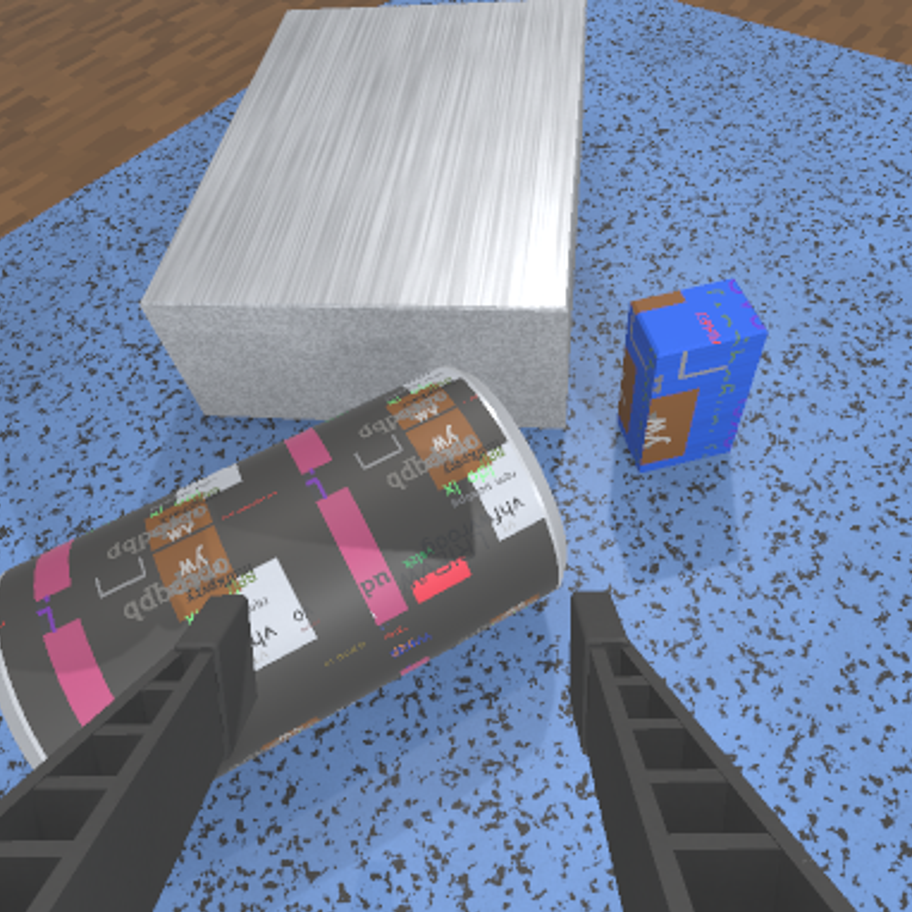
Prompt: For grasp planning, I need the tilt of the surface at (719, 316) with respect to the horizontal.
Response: Around 0 deg.

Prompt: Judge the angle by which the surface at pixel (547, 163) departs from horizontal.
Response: Around 0 deg.

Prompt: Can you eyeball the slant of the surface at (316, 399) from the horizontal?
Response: Around 90 deg.

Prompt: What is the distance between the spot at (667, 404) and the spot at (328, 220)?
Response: Around 4.7 in.

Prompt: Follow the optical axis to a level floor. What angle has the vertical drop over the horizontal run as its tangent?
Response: Around 54 deg.

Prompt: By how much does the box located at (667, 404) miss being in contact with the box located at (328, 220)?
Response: Around 0.6 in.

